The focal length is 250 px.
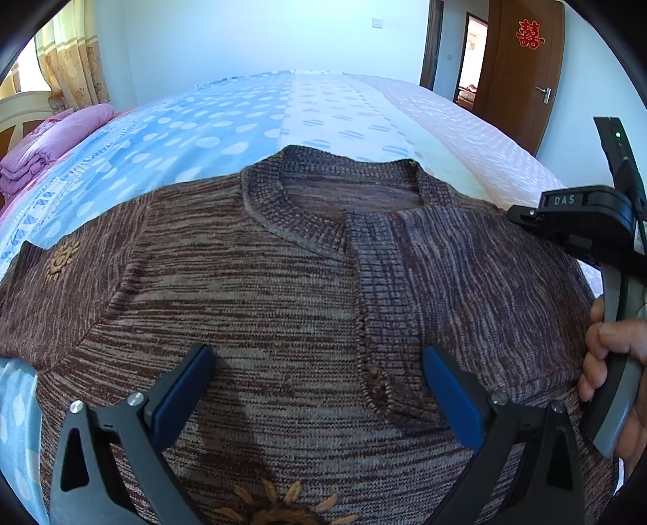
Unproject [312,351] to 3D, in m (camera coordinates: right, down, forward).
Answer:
(-0.002, 0.033, 0.105)

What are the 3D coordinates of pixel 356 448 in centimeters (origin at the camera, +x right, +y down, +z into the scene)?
(1.6, 6.9, 8.0)

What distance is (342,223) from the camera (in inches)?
6.31

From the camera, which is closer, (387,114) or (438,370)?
(438,370)

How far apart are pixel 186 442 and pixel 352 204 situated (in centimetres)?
17.9

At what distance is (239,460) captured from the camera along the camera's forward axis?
0.074m

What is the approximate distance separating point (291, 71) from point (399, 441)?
51.63 inches

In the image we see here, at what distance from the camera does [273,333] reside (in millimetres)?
109

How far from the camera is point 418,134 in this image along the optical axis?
0.297m

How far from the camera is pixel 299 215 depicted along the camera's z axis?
6.45 inches

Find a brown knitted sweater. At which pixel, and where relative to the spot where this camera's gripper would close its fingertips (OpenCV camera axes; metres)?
(259, 291), offset (-0.029, -0.027, -0.007)

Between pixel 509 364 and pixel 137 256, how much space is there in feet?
0.775

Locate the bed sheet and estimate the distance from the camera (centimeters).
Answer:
(251, 117), 31.8 centimeters

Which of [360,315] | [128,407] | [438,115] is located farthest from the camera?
[438,115]

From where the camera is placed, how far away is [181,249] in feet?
0.465

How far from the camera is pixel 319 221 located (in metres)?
0.159

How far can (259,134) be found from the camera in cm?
26.2

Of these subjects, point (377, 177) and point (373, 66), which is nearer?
point (377, 177)

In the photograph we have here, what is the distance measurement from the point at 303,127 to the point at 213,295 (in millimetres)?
257

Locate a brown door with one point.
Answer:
(522, 69)
